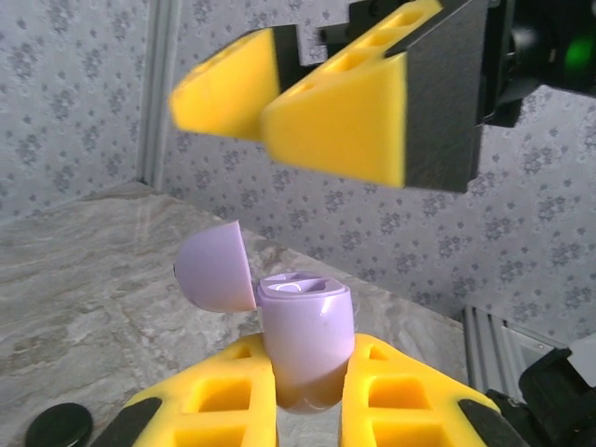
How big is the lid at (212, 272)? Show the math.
Actual size ≈ 1.8 cm
Endpoints: (203, 230), (221, 312)
Size in the image = √((221 − 203)² + (312 − 230)²) = 84 px
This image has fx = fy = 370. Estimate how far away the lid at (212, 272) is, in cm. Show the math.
Distance = focal length × actual size ÷ size in the image = 370 × 1.8 ÷ 84 = 7.9 cm
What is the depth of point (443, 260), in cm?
69.0
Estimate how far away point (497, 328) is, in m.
0.66
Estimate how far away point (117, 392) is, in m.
0.37
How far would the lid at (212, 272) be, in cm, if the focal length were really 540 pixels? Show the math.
Distance = focal length × actual size ÷ size in the image = 540 × 1.8 ÷ 84 = 11.6 cm
